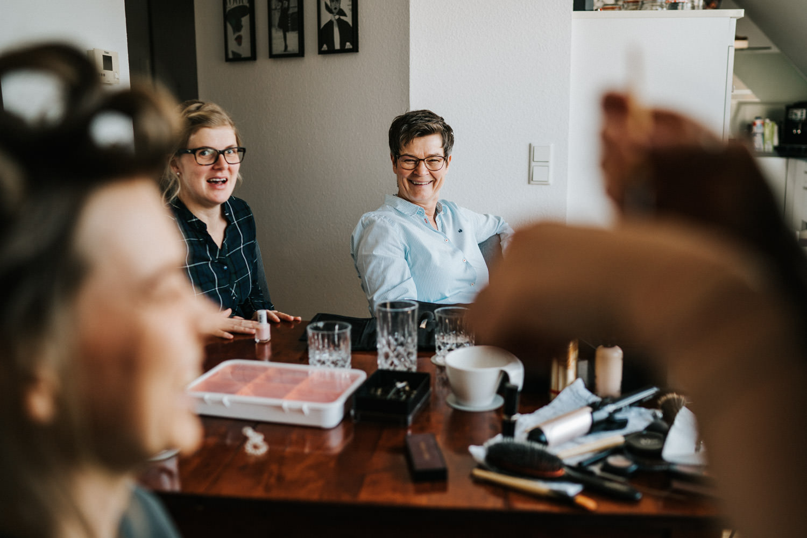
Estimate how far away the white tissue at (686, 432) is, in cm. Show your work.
Edge pixels: (684, 406), (684, 464)
Actual span across the view ≈ 10.0 cm
Apparent span = 464 - 406 = 58 px
Focal length ≈ 630 px
Depth = focal length × actual span / apparent span = 630 × 10.0 / 58 = 108.6 cm
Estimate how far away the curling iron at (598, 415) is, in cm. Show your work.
Edge pixels: (530, 440), (659, 389)
Actual span across the view ≈ 25.5 cm
Apparent span = √((659 - 530)² + (440 - 389)²) = 139 px
Depth = focal length × actual span / apparent span = 630 × 25.5 / 139 = 115.6 cm
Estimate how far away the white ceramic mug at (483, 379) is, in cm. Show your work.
Edge pixels: (446, 374), (523, 374)
Actual span across the view ≈ 15.7 cm
Apparent span = 523 - 446 = 77 px
Depth = focal length × actual span / apparent span = 630 × 15.7 / 77 = 128.5 cm
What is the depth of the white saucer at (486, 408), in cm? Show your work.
Edge pixels: (446, 402), (503, 403)
Actual span across the view ≈ 11.8 cm
Apparent span = √((503 - 446)² + (403 - 402)²) = 57 px
Depth = focal length × actual span / apparent span = 630 × 11.8 / 57 = 130.4 cm
